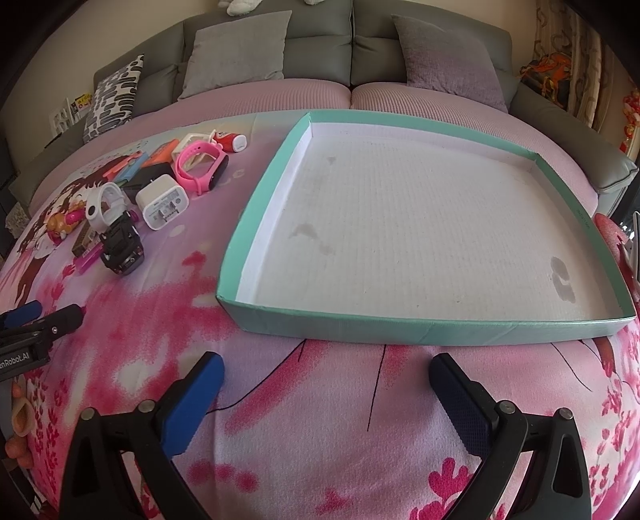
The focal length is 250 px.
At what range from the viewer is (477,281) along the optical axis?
0.410 feet

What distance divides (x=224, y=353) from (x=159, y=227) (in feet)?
0.44

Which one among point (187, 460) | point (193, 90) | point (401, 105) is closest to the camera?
point (187, 460)

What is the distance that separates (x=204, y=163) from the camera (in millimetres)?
228

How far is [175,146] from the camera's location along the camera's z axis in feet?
0.80

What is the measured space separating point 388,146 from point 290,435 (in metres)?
0.25

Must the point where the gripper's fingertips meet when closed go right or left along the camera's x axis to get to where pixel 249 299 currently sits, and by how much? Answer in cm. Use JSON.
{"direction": "left", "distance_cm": 4.0}

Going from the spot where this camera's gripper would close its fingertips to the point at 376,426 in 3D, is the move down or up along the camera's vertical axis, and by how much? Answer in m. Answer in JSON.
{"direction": "down", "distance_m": 0.023}

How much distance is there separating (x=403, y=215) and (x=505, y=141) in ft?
0.66

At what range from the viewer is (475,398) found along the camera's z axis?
67 millimetres

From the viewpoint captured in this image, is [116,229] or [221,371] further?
[116,229]

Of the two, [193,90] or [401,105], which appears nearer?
[401,105]

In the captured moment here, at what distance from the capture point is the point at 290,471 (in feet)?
0.25

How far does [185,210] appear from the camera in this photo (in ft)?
0.58

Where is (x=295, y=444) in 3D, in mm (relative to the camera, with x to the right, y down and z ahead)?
(-12, 65, 84)

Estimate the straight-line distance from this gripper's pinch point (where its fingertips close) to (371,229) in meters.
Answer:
0.08

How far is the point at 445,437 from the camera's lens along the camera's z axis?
8.1 centimetres

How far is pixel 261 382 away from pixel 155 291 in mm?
90

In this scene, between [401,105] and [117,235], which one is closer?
[117,235]

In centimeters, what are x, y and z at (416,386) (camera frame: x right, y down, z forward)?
(4.1, 4.6, 9.8)

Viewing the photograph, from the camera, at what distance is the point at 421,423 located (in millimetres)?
87

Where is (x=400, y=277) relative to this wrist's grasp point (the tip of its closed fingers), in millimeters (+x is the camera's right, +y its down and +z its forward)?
(40, -40, 0)

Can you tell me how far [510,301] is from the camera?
11.6 centimetres

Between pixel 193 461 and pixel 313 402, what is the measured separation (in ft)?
0.21

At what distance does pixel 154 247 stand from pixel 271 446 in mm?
159

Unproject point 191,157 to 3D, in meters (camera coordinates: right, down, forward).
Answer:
(-0.136, -0.128, 0.200)

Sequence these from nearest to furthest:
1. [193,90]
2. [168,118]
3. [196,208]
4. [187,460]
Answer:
[187,460]
[196,208]
[168,118]
[193,90]
